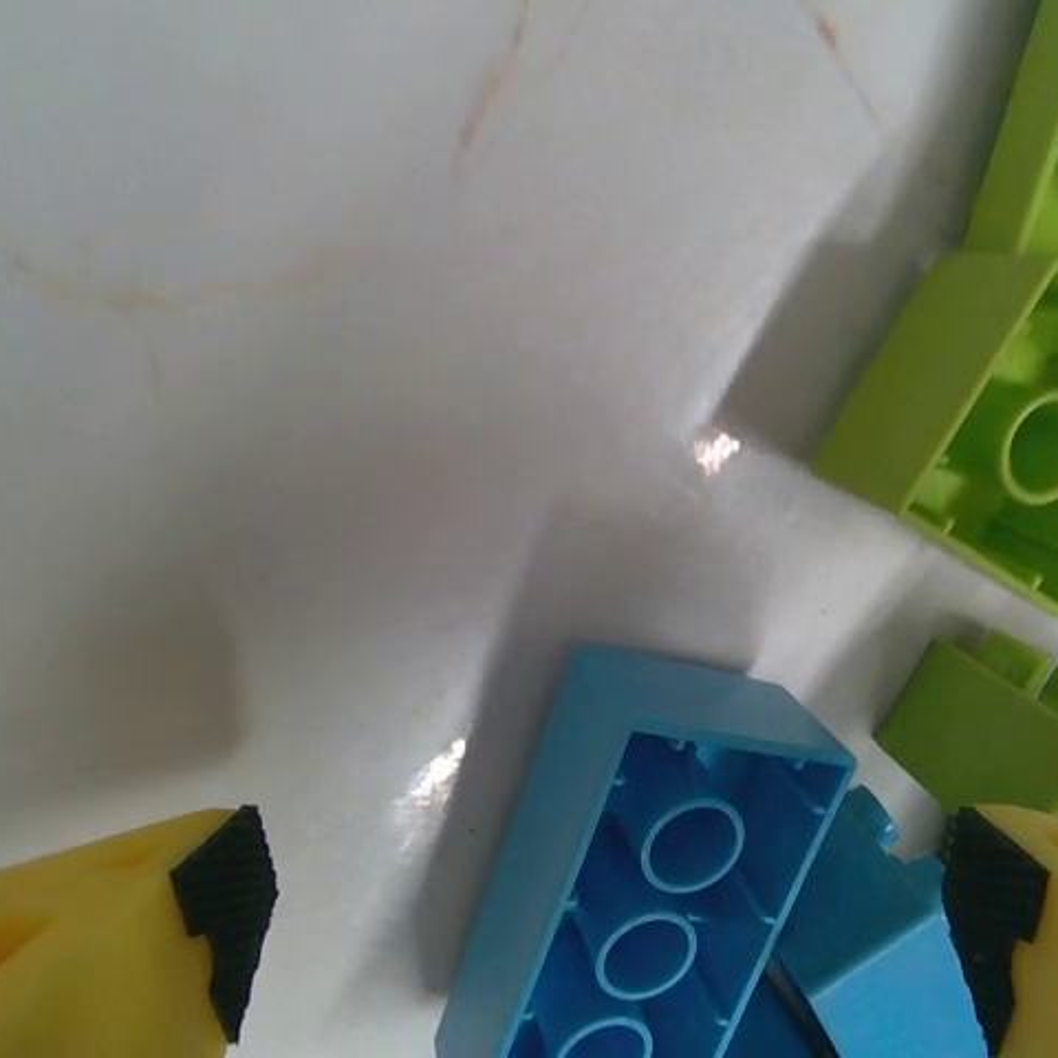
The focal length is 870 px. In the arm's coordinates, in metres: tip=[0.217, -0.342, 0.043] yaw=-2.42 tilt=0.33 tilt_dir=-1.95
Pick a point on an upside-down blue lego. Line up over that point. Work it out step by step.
Upside-down blue lego: pixel (655, 880)
Spot straight below the gripper: (588, 817)
Error right in the picture ≈ 0.007 m
Error up in the picture ≈ -0.009 m
Picture right, in the arm's axes = (cos(yaw), sin(yaw)) = (cos(-2.42), sin(-2.42)) = (-0.751, -0.661)
Picture up, in the arm's axes = (-sin(yaw), cos(yaw)) = (0.661, -0.751)
Move = error right × picture right + error up × picture up = 0.007 × (-0.751, -0.661) + (-0.009) × (0.661, -0.751) = (-0.011, 0.002) m
Goal = tip + move = (0.217, -0.342) + (-0.011, 0.002) = (0.206, -0.340) m
Distance to move = √((-0.011)² + 0.002²) = 0.011 m
Lined up before moving (within 0.02 m)? 0.011 < 0.02, so yes
